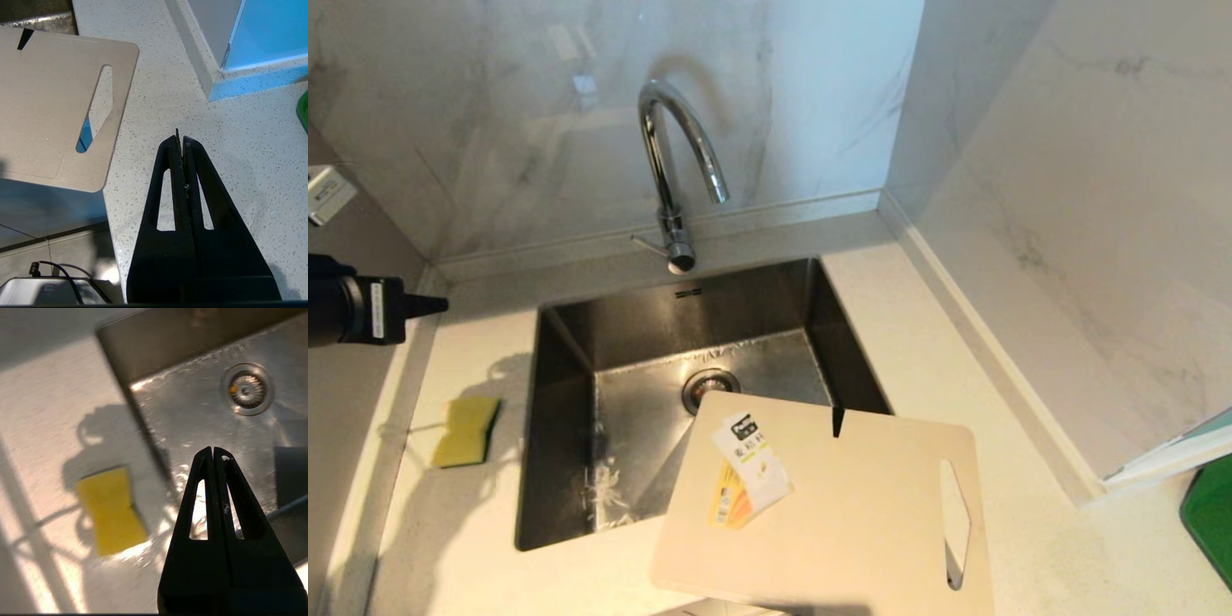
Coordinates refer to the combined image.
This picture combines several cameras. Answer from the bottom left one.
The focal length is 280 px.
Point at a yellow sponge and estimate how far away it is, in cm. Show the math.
Pixel: (111, 509)
Opposite edges: (100, 471), (124, 550)
Size in the image = √((124 − 100)² + (550 − 471)²) = 83 px
True size ≈ 9.5 cm
Distance = focal length × true size ÷ size in the image = 280 × 9.5 ÷ 83 = 32.0 cm
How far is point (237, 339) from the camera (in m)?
0.595
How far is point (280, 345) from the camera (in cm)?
61.0
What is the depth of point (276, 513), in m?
0.576
